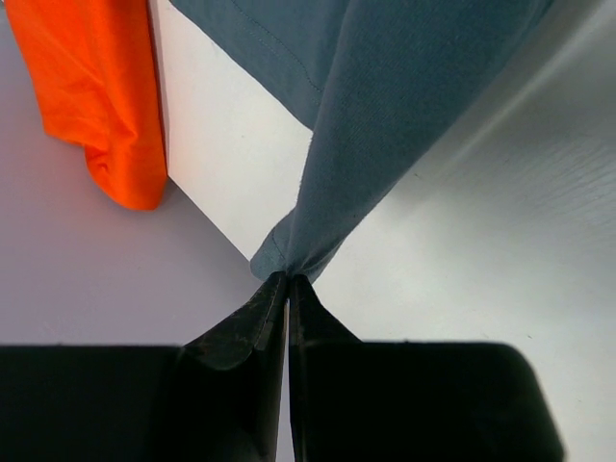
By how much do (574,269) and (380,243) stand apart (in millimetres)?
97

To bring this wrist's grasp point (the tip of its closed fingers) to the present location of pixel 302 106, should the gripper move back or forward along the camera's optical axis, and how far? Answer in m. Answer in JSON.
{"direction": "forward", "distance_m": 0.048}

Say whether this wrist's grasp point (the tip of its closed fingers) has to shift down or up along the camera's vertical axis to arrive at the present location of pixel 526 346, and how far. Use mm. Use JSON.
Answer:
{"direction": "down", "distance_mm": 39}

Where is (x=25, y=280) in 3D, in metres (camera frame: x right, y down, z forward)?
(-0.266, 0.041, 0.355)

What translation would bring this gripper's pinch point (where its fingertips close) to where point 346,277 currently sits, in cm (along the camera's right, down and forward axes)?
(3.6, 1.2, 12.2)

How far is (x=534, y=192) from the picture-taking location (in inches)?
5.69

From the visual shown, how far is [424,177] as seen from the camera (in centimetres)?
17.4

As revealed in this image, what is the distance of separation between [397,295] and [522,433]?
0.218 meters

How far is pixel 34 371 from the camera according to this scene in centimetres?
3.2

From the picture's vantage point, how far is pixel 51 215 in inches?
15.22

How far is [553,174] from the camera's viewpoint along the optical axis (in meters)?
0.136

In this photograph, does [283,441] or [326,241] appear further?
[326,241]

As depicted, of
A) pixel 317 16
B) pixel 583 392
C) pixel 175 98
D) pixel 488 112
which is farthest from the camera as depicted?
pixel 175 98

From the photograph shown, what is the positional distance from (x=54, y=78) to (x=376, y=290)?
0.345 metres

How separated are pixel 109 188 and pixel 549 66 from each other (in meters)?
0.382

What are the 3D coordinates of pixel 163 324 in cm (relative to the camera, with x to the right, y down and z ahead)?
(-14.3, 8.9, 38.0)

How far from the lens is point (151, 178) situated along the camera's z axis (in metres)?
0.359

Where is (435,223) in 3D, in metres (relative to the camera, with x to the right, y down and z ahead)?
(0.065, -0.007, 0.187)

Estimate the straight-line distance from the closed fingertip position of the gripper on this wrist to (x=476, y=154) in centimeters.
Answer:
9.1

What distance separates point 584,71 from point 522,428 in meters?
0.126

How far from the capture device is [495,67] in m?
0.121

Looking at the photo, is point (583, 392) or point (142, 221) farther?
point (142, 221)

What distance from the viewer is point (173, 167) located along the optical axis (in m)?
0.361

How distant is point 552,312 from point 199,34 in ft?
0.787

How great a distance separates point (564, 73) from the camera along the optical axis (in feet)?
0.382

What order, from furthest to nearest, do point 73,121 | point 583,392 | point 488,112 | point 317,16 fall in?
point 73,121, point 583,392, point 317,16, point 488,112

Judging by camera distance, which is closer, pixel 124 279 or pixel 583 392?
pixel 583 392
